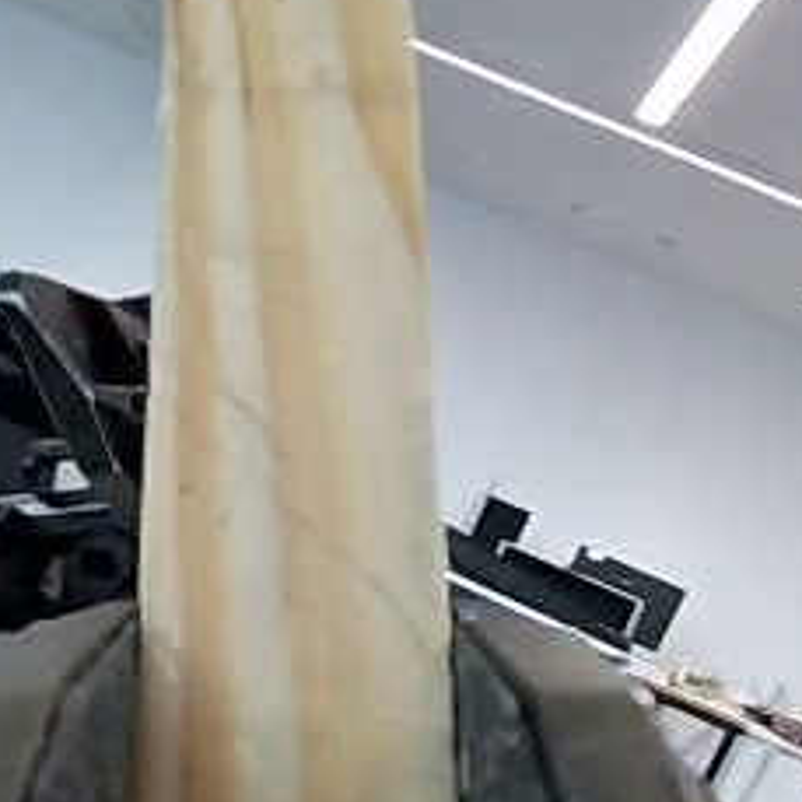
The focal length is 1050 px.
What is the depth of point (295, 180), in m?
0.105
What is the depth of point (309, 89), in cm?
10.8
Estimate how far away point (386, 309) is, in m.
0.102
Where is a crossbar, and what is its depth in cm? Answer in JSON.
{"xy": [288, 313], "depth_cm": 10.2}
